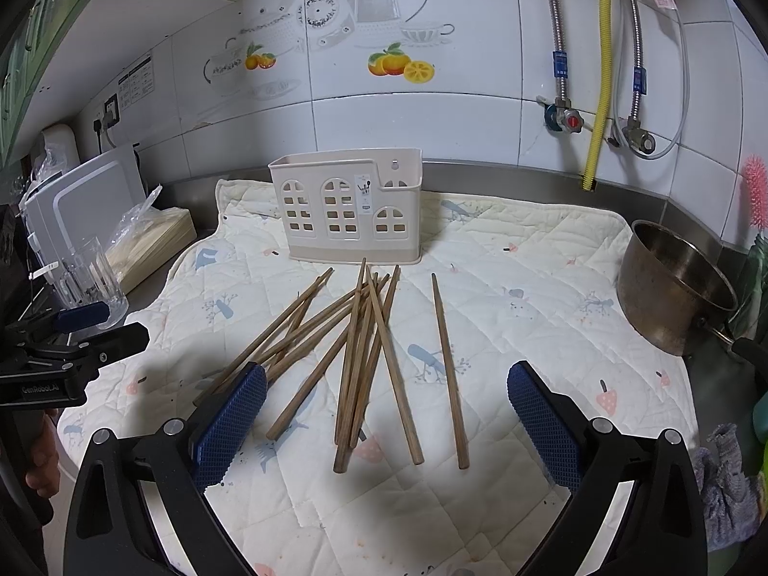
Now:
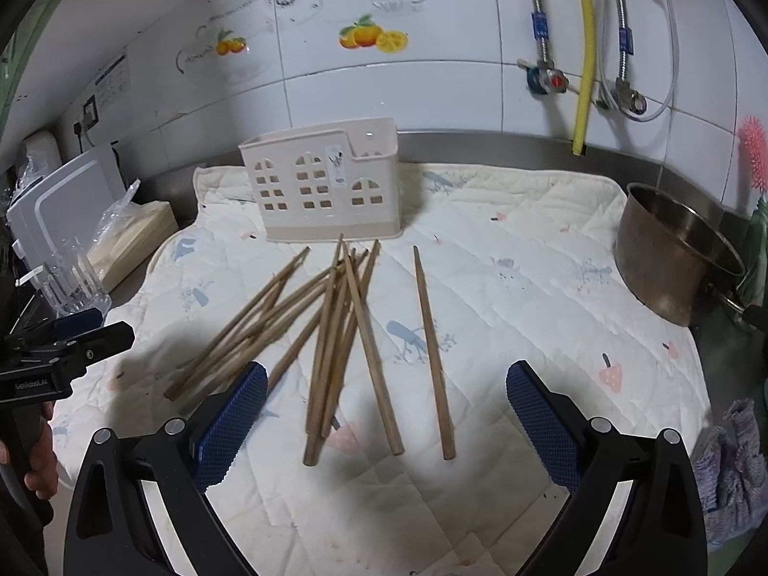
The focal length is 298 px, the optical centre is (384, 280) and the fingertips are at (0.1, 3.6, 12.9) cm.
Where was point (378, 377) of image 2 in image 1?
[401, 394]
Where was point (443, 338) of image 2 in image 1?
[459, 362]
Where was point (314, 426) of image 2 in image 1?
[344, 438]
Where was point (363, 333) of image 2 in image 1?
[387, 353]
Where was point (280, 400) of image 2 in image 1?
[309, 413]
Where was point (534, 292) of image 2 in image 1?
[541, 322]
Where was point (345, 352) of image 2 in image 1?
[370, 371]
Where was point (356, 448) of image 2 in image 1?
[381, 457]
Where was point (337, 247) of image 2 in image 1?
[361, 271]
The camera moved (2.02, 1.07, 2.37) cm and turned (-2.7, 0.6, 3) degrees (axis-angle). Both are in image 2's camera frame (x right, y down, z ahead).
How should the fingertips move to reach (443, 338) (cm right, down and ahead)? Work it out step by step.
Match in image 1: (459, 362)
Lens distortion: too large to triangulate
Estimated depth ≈ 23.8 cm
Right of the camera ≈ 4.9 cm
Down from the camera ≈ 4.8 cm
From the fingertips = (right, down, depth) - fingertips = (4.9, 4.8, 23.8) - (0.1, 3.6, 12.9) = (4.8, 1.2, 10.9) cm
Between the fingers? no
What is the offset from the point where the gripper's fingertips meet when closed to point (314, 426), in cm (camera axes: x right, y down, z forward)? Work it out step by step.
Match in image 1: (344, 438)
Lens distortion: too large to triangulate
Estimated depth ≈ 18.1 cm
Right of the camera ≈ -4.7 cm
Down from the camera ≈ 9.9 cm
From the fingertips = (right, down, depth) - fingertips = (-4.7, 9.9, 18.1) - (0.1, 3.6, 12.9) = (-4.8, 6.3, 5.2) cm
Between the fingers? no
